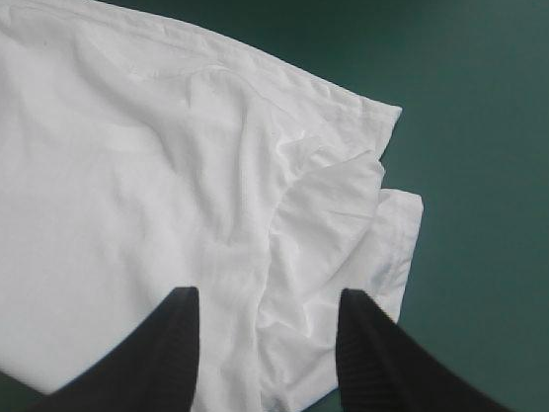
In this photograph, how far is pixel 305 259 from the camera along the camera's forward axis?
0.344 meters

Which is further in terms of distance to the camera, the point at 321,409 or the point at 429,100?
the point at 429,100

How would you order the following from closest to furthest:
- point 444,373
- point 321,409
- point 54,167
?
point 444,373 < point 321,409 < point 54,167

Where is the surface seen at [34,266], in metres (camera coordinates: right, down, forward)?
(-0.175, 0.044, 0.354)

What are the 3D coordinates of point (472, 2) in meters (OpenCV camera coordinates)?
(0.185, -0.191, 0.462)

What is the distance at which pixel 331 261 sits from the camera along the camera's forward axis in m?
0.335

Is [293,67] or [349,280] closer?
[349,280]

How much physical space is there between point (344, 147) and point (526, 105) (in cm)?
15.6

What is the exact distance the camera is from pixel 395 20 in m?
0.454

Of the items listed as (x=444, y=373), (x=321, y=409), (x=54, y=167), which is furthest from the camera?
(x=54, y=167)

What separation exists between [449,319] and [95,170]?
286 mm

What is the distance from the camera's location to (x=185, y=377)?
105mm

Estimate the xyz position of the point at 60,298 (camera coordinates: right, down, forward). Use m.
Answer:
(-0.150, 0.065, 0.343)

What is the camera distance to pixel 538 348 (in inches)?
12.72

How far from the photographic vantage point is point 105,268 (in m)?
0.353

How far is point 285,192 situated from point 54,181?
0.184m

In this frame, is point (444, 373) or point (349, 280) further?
point (349, 280)

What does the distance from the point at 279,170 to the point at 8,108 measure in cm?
24.3

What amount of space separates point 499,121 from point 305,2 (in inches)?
8.22

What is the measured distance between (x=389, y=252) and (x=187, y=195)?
0.157 m

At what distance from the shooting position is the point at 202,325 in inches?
13.02

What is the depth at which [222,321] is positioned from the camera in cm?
32.9

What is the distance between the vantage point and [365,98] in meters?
0.414
